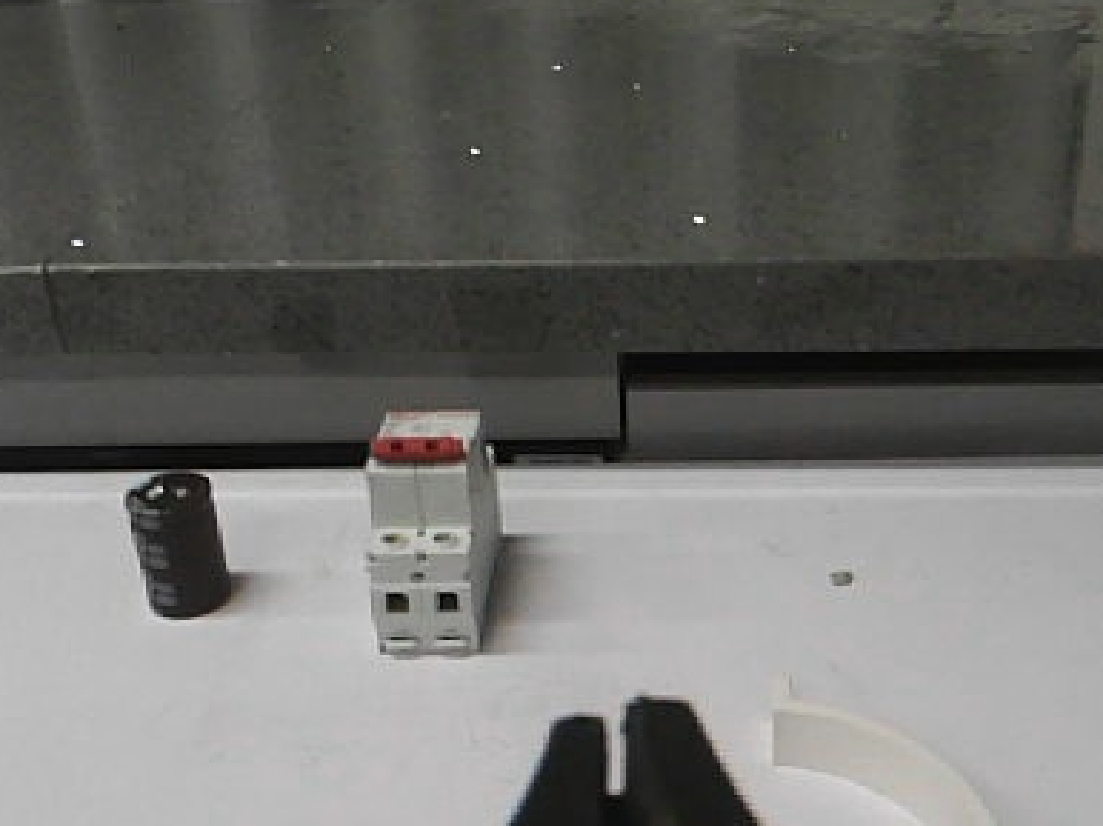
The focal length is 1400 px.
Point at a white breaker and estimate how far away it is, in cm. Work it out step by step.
Position in the image: (432, 487)
Opposite edges: (434, 413), (434, 653)
Apparent span = 653 − 413 = 240 px
True span ≈ 8.4 cm
Distance = focal length × true span / apparent span = 1400 × 8.4 / 240 = 49.0 cm
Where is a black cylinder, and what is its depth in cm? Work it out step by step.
Position in the image: (172, 507)
Opposite edges: (164, 477), (194, 616)
Apparent span = √((194 − 164)² + (616 − 477)²) = 142 px
True span ≈ 5.2 cm
Distance = focal length × true span / apparent span = 1400 × 5.2 / 142 = 51.3 cm
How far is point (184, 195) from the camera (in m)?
0.65
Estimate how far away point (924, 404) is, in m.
0.59
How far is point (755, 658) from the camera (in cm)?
48.3
